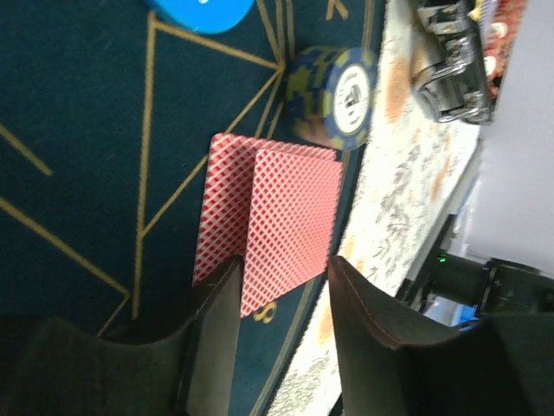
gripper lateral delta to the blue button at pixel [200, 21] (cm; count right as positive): -2.4
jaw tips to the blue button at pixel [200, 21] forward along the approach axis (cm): 2.6
